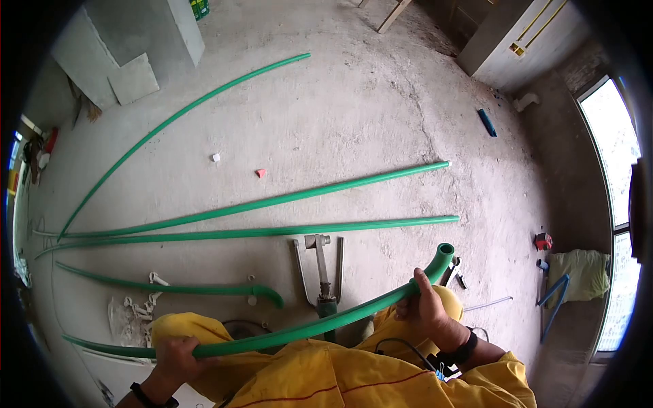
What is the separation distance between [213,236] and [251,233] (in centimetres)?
14.4

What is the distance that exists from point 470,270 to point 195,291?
1097mm

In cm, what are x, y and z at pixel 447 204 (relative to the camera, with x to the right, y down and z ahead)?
(50.4, -2.7, 76.6)

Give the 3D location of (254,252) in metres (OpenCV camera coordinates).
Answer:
(-0.237, 0.138, 0.656)

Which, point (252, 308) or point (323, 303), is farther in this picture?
point (252, 308)

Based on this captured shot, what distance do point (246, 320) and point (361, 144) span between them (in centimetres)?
76.5

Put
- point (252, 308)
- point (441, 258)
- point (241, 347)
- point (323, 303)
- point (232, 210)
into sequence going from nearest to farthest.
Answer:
1. point (241, 347)
2. point (441, 258)
3. point (323, 303)
4. point (252, 308)
5. point (232, 210)

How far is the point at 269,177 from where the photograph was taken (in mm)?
712

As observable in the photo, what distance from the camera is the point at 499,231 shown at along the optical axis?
0.768 m

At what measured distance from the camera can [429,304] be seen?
0.305 metres

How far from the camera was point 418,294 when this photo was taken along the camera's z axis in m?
0.340

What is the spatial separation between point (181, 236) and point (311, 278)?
49.8 cm

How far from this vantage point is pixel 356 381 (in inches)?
8.39

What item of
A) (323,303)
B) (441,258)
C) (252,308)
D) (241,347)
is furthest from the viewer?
(252,308)

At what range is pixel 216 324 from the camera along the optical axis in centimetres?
37.0

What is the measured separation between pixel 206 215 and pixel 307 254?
1.301 ft

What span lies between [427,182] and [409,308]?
578 mm

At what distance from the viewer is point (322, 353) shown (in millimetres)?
269

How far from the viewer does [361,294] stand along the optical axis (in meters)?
0.673

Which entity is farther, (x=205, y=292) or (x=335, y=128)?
(x=335, y=128)

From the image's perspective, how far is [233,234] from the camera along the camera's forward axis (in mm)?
664

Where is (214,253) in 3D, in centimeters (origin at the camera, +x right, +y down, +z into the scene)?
(-38.4, 14.8, 63.6)

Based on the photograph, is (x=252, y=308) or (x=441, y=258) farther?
(x=252, y=308)
